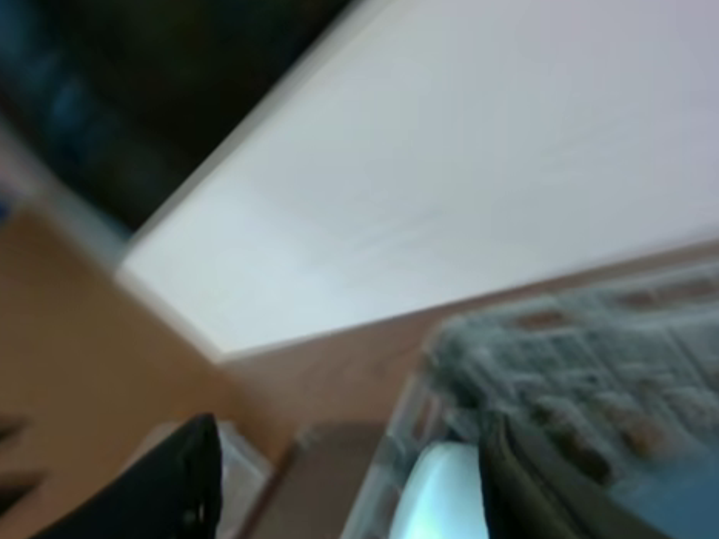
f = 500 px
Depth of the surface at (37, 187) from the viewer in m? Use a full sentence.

The range from the camera to the surface at (37, 187) is 1.159 m.

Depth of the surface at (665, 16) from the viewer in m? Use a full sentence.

The range from the camera to the surface at (665, 16) is 0.379 m.

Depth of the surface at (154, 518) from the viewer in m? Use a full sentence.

The range from the camera to the surface at (154, 518) is 0.068 m.

